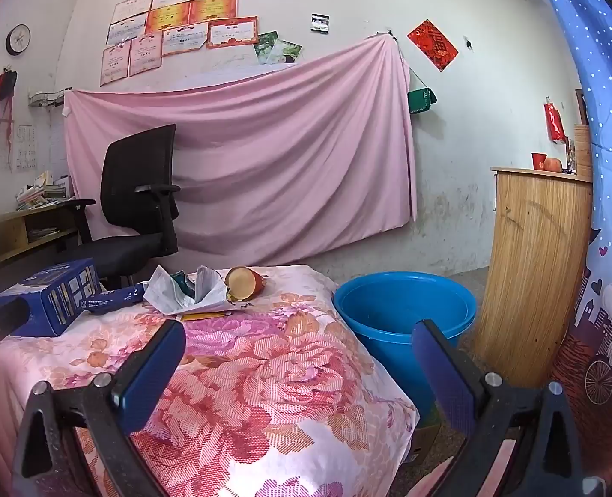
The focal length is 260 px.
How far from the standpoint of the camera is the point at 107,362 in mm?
201

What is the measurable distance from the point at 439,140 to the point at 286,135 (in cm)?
93.7

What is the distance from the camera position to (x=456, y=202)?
4.857 feet

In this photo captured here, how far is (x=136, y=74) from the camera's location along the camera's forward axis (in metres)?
0.952

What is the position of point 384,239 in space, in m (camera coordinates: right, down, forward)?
(0.444, -0.053, 1.441)

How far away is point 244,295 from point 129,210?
95.7cm

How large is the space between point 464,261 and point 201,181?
1.725 m

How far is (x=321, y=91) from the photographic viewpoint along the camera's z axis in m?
1.139

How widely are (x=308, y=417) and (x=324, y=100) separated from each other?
1311 mm

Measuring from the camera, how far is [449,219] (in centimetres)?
149.9

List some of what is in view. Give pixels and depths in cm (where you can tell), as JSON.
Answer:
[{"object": "table", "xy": [257, 382], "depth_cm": 19.0}, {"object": "box", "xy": [51, 297]}, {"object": "wooden cabinet", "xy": [535, 267]}, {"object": "blue bucket", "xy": [403, 314], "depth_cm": 55.8}, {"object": "paper", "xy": [180, 294], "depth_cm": 34.3}, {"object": "half-eaten apple", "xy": [245, 283], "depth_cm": 39.5}]

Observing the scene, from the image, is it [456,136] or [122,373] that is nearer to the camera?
[122,373]

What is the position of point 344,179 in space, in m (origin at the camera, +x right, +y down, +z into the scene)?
(0.191, -0.336, 1.243)

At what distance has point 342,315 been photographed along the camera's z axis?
395mm

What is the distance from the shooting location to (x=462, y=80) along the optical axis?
127.1 centimetres

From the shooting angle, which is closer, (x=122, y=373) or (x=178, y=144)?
(x=122, y=373)

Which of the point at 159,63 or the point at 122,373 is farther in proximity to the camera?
the point at 159,63

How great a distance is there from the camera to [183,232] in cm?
115.1
